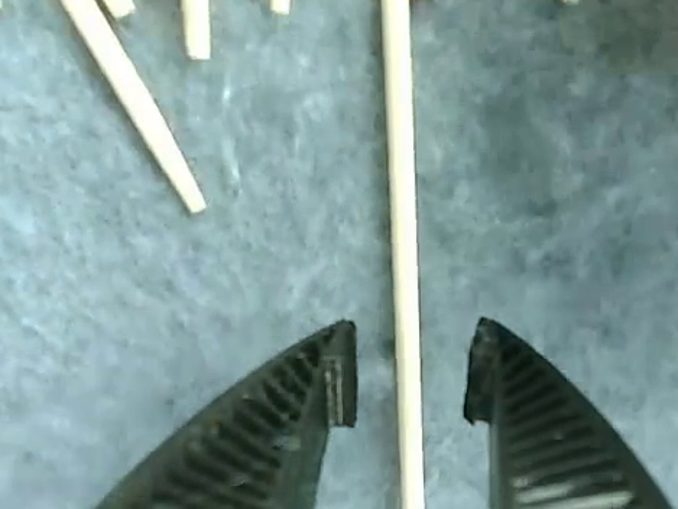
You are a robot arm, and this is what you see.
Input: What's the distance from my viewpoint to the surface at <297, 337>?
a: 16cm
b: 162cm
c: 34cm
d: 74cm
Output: a
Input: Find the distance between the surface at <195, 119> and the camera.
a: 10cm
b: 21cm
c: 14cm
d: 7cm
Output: c
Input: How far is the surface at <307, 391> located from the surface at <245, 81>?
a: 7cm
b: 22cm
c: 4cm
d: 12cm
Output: a
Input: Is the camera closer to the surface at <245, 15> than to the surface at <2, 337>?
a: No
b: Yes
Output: b
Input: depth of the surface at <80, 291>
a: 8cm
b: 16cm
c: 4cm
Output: b
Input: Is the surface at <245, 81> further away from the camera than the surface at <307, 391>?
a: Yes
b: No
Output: a
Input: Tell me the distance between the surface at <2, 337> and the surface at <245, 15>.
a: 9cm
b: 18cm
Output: a
